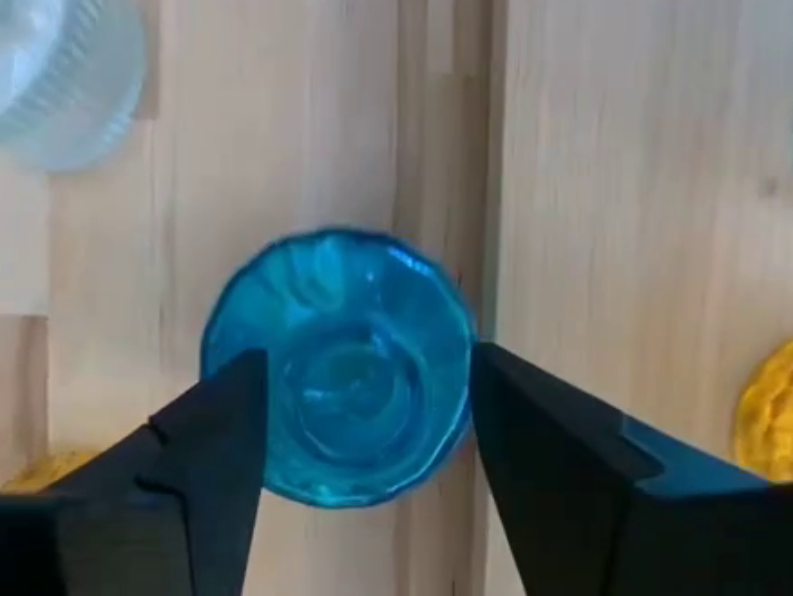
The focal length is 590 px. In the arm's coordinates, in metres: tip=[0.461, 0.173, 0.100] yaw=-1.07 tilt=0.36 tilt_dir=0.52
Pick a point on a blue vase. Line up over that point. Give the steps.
Blue vase: pixel (341, 366)
Going straight down, the gripper lands at: (371, 368)
Gap right in the image ≈ -0.006 m
Gap up in the image ≈ 0.000 m
Image right, in the arm's axes = (cos(yaw), sin(yaw)) = (cos(-1.07), sin(-1.07)) = (0.480, -0.877)
Image up, in the arm's axes = (-sin(yaw), cos(yaw)) = (0.877, 0.480)
Move = gap right · image right + gap up · image up = -0.006 · (0.480, -0.877) + 0.000 · (0.877, 0.480) = (-0.003, 0.005) m
New position = tip + move = (0.461, 0.173) + (-0.003, 0.005) = (0.458, 0.178) m
Distance to move = √((-0.003)² + 0.005²) = 0.006 m
Lined up to begin with (within 0.02 m)? 0.006 < 0.02, so yes
